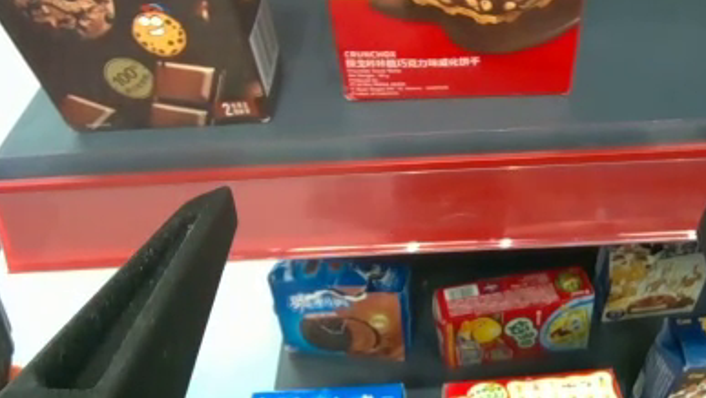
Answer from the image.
Q: depth from camera for the wafer box at [456, 4]
Report lengths in cm. Tell me briefly.
A: I'd say 19.7 cm.
Q: Checking: how far is the point at [128, 79] from my camera right now, in cm? Tell me briefly.
A: I'd say 22.9 cm.
Q: Depth of the red lip at [568, 203] from the viewer, in cm? Tell me briefly.
A: I'd say 21.2 cm.
